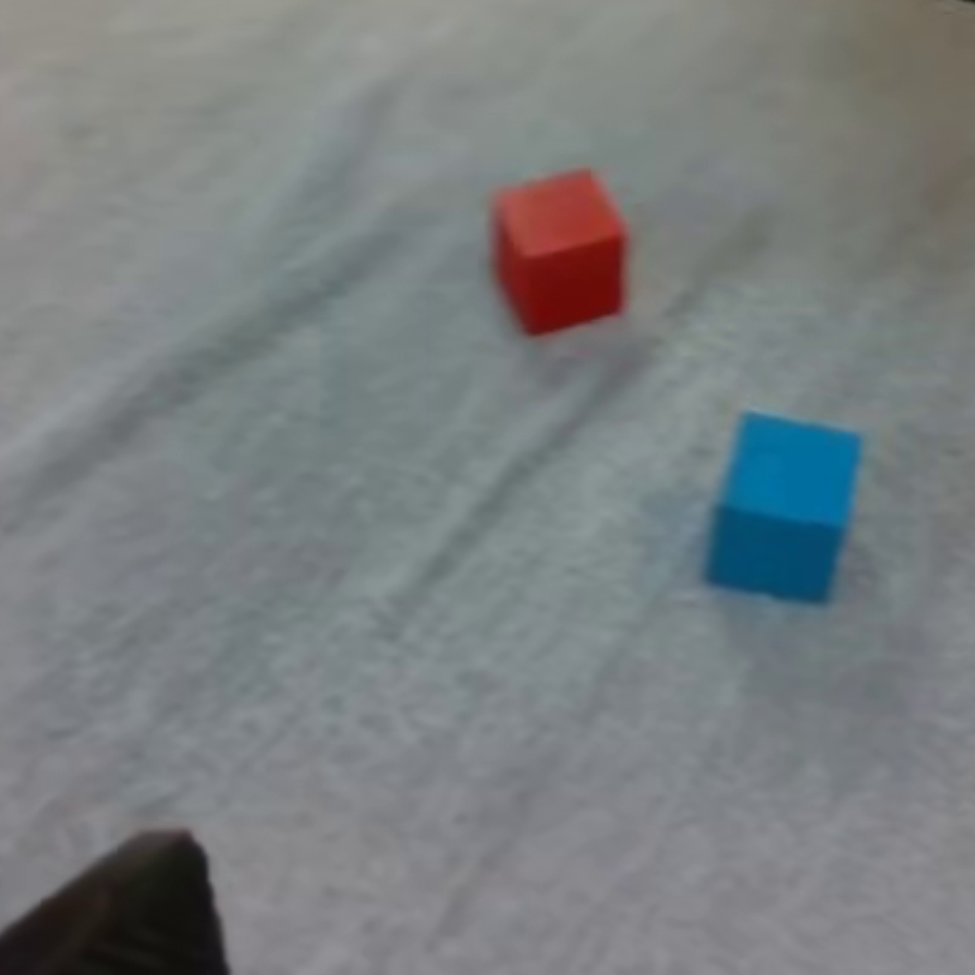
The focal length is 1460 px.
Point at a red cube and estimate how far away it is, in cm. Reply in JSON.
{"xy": [563, 241], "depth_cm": 54.4}
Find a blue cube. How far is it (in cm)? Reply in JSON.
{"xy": [786, 505], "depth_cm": 45.9}
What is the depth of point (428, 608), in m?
0.478
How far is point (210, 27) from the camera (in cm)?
71.9
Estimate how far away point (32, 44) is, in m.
0.706
